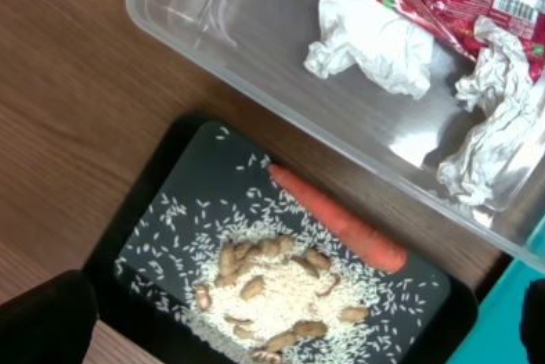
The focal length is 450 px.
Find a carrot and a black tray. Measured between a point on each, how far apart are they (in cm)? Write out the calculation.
Carrot: pixel (381, 252), depth: about 34.4 cm
Black tray: pixel (217, 151), depth: about 37.2 cm
Offset across the image: about 15.1 cm
Depth offset = 37.2 - 34.4 = 2.8 cm
Total distance = sqrt(offset across the image^2 + depth offset^2) = sqrt(15.1^2 + 2.8^2) = 15.4 cm
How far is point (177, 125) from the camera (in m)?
0.374
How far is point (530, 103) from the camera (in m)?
0.309
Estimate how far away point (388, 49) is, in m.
0.324
